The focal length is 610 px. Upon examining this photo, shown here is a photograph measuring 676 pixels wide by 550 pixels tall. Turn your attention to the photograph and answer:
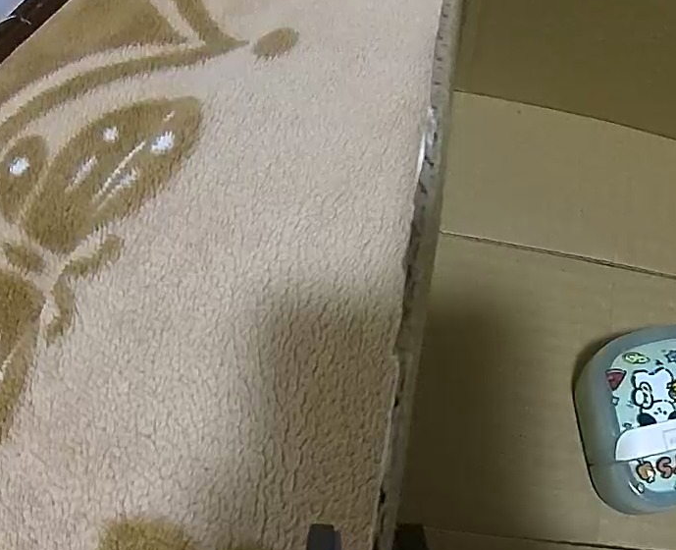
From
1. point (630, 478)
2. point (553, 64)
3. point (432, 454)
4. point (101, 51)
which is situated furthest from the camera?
point (101, 51)

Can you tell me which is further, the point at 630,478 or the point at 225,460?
the point at 225,460

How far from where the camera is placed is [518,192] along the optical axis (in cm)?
21.7

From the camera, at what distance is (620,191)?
21.6 centimetres

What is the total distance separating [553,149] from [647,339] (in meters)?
0.088

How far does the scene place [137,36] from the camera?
0.312 meters

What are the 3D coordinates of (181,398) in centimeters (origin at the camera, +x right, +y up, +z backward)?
(-5.5, -4.1, -20.3)

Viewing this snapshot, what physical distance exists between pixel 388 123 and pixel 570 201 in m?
0.083

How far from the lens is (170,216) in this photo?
0.242 metres

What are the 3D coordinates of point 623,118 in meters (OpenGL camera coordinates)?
(0.115, 0.069, -0.225)

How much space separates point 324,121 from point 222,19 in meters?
0.107

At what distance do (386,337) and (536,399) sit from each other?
0.179 ft

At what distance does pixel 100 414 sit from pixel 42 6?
1.106m

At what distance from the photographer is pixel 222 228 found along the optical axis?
0.235m

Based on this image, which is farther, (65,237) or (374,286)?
(65,237)

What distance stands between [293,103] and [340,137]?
0.031 meters

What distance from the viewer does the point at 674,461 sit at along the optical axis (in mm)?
151

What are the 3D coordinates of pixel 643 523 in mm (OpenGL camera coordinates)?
(97, -76, -163)

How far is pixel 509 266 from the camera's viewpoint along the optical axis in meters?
0.204

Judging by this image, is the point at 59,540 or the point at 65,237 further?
the point at 65,237

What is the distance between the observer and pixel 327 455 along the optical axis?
7.40 inches

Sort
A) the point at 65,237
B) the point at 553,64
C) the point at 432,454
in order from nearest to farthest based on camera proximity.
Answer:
the point at 432,454, the point at 553,64, the point at 65,237

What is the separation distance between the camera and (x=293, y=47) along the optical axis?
0.285 meters
